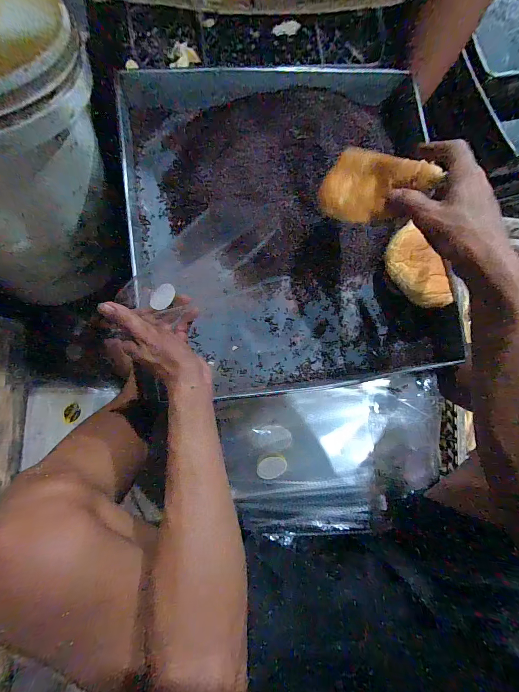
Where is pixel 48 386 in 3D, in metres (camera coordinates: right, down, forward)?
(-0.412, 0.078, 0.592)

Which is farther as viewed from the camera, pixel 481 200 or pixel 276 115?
pixel 276 115

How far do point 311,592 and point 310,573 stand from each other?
19mm

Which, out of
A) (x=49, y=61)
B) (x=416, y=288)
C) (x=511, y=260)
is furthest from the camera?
(x=416, y=288)

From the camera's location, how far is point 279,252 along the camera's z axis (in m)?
0.471

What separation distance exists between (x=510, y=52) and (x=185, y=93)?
0.746 meters

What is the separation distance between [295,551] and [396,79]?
0.691 m

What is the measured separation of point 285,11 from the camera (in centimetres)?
46.3

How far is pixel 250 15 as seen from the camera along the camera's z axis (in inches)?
18.00

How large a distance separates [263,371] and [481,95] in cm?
67.3

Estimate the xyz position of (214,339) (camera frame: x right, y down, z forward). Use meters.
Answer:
(-0.067, -0.009, 0.450)

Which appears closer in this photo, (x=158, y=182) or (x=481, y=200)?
(x=481, y=200)

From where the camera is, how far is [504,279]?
0.249m

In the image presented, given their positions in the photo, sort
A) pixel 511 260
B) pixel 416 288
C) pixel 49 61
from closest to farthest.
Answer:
pixel 511 260 < pixel 49 61 < pixel 416 288

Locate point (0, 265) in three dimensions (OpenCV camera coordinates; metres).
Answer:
(-0.414, -0.128, 0.483)

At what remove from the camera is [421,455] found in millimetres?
425

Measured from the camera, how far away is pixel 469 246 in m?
0.261

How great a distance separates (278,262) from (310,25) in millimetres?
364

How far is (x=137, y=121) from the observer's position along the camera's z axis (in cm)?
43.0

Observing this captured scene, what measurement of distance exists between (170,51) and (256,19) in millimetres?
145

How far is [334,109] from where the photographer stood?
0.477 m

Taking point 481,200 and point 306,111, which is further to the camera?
point 306,111

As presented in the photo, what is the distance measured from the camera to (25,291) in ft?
1.753
